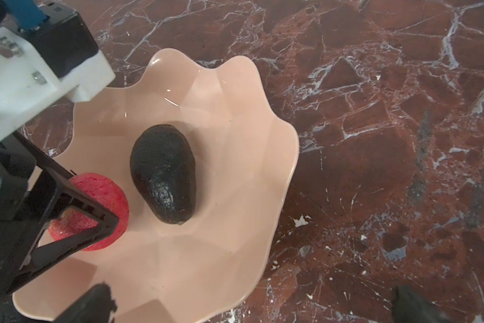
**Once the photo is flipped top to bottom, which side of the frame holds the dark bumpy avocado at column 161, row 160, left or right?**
Left

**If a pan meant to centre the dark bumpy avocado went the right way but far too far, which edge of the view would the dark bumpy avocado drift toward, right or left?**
Right

